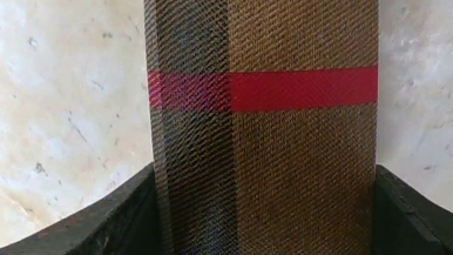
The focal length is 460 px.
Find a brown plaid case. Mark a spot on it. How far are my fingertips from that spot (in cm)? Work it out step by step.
Where the fingertips would meet: at (272, 172), depth ~ 14.9 cm
Brown plaid case: at (259, 0), depth ~ 11.4 cm
Forward = object depth - fingertip depth = 11.4 - 14.9 = -3.5 cm
Right of the fingertips ~ -0.2 cm
Down from the fingertips ~ -4.7 cm
Total distance = sqrt(forward**2 + right**2 + down**2) = sqrt((-3.5)**2 + (-0.2)**2 + (-4.7)**2) = 5.9 cm
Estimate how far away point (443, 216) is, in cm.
9.9
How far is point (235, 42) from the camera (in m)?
0.115
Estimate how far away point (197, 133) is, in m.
0.120
